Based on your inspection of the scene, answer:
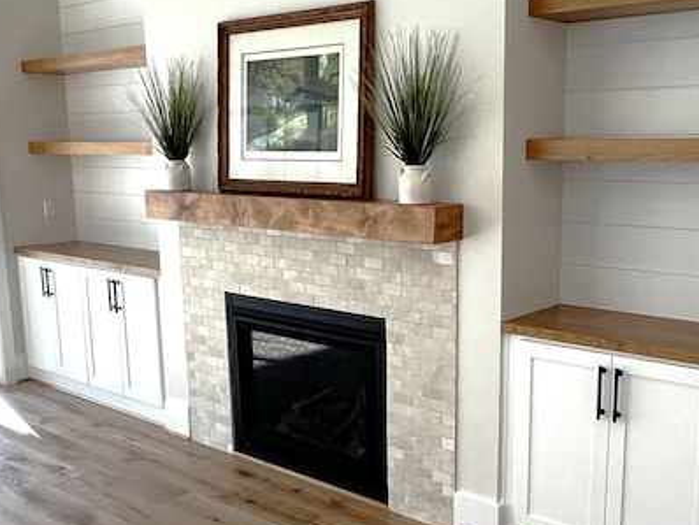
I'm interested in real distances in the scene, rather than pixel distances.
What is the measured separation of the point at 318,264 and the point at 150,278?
4.15 ft

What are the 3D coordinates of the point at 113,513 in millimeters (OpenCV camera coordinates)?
(-1008, 1076, 3554)

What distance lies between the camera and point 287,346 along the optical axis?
12.7 feet

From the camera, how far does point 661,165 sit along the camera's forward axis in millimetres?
3007

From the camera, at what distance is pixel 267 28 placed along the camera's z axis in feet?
12.0

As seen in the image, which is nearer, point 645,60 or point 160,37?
point 645,60

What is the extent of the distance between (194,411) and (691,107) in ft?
9.30

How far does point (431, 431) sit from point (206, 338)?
56.5 inches

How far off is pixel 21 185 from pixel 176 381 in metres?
1.91

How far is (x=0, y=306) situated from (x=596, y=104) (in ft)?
13.2

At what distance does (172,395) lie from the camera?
4504 millimetres

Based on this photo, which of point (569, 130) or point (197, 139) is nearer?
point (569, 130)

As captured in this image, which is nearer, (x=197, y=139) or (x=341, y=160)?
(x=341, y=160)

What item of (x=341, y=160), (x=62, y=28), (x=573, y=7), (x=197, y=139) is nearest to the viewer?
(x=573, y=7)

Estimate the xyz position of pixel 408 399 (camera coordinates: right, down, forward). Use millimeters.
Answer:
(243, 565, 3377)

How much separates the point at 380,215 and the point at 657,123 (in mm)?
1072

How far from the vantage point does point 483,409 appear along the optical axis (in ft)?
10.3

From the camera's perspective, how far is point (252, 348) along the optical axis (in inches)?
160

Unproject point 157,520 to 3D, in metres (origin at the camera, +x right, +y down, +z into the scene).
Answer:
(-0.80, 1.08, 3.47)

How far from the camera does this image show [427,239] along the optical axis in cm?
299

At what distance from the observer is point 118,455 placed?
166 inches

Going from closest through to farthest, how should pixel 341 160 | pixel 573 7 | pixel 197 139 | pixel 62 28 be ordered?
1. pixel 573 7
2. pixel 341 160
3. pixel 197 139
4. pixel 62 28

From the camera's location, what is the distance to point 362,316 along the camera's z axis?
351 cm
